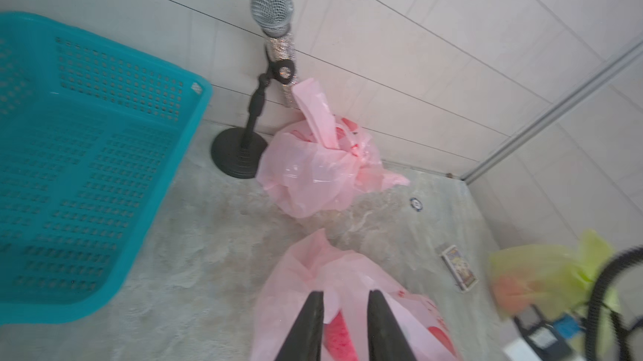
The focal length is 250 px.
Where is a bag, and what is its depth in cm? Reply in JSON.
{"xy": [320, 162], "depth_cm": 42.3}
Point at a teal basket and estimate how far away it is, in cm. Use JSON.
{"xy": [102, 110], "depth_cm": 41.2}
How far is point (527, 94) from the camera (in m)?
0.647
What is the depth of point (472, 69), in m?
0.560
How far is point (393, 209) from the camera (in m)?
0.598
